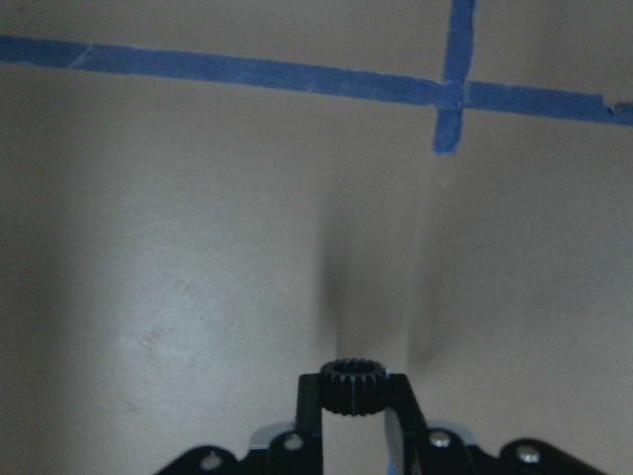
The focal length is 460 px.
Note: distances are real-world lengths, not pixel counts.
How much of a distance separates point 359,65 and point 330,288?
0.084m

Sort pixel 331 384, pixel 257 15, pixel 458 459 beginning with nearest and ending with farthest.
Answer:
pixel 458 459
pixel 331 384
pixel 257 15

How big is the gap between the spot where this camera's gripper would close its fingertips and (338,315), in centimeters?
3.4

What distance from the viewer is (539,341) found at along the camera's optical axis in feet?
0.586

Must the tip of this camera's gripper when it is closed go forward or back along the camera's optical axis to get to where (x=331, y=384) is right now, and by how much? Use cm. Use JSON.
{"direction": "back", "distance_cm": 1.8}

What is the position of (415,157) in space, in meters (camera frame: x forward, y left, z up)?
(0.173, -0.037, 0.030)

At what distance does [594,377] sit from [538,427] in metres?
0.029

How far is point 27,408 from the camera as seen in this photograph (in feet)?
0.620

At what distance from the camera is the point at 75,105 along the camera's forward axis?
0.574 feet

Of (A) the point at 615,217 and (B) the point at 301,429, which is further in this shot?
(A) the point at 615,217

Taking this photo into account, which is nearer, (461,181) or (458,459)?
(458,459)

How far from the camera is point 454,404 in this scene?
18.2cm

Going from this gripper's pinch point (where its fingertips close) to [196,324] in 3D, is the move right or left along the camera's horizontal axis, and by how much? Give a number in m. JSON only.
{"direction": "left", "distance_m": 0.060}

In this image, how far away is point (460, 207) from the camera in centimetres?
17.4

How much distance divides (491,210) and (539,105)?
42 millimetres

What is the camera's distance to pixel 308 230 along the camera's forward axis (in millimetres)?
177

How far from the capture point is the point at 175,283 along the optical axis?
7.13 inches

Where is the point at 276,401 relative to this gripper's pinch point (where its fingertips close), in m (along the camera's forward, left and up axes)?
(0.024, 0.029, -0.008)

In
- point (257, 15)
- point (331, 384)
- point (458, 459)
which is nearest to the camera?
point (458, 459)

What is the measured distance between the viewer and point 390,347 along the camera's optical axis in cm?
18.1

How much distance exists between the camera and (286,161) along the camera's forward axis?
0.175 meters

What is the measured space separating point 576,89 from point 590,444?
0.138 meters

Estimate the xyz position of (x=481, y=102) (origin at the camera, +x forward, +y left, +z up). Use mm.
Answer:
(170, -60, 50)

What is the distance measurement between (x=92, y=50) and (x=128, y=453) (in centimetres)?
16.0

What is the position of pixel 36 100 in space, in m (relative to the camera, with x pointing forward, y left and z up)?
(0.175, 0.108, 0.053)

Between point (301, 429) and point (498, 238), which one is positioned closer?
point (301, 429)
